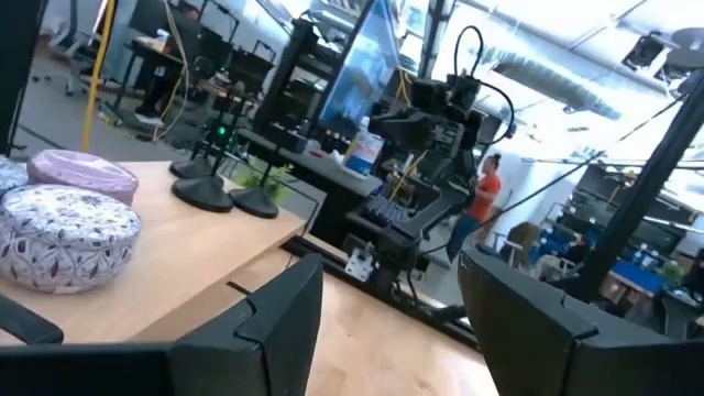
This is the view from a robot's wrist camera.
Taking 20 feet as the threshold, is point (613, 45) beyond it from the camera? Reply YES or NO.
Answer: NO.
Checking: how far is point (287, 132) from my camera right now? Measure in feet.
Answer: Approx. 3.8 feet.
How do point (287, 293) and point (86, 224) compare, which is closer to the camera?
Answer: Point (287, 293).
